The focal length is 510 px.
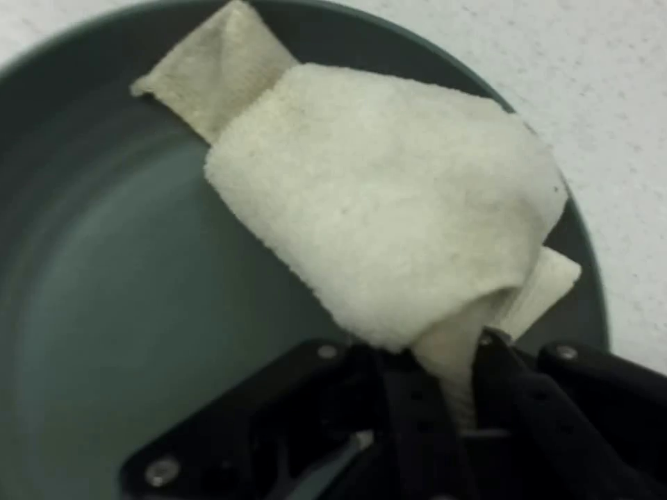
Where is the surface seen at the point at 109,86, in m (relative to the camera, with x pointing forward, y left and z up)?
(0.151, 0.067, 0.049)

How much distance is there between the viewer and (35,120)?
145 mm

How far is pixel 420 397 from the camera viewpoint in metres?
0.098

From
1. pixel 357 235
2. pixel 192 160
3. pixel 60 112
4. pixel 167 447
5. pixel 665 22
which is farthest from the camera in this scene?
pixel 665 22

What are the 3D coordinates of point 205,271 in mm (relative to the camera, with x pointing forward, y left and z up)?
(173, 44, -8)

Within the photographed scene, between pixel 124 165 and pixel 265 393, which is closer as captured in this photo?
pixel 265 393

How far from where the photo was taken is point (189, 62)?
151 millimetres

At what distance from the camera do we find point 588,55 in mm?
232

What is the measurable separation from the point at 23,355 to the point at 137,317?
3.7cm

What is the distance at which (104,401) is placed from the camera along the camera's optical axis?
169mm

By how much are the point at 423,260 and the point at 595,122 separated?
0.528ft

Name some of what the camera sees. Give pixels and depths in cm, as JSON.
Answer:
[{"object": "towel", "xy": [381, 195], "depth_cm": 12.7}]

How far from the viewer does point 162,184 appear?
16.7cm

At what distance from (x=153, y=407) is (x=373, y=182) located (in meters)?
0.111

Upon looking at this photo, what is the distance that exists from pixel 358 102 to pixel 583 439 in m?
0.093

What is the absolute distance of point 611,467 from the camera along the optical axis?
7.8cm

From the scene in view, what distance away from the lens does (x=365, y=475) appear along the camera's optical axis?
0.087 m

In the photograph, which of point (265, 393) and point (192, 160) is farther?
point (192, 160)
